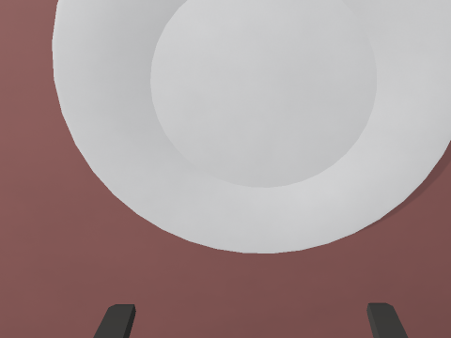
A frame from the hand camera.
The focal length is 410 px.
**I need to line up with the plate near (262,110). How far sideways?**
0.006 metres to the right

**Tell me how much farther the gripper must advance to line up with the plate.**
0.175 metres

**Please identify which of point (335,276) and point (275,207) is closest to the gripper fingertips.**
point (275,207)

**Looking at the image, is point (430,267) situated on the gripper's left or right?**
right

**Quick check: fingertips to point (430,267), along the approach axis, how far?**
0.177 metres

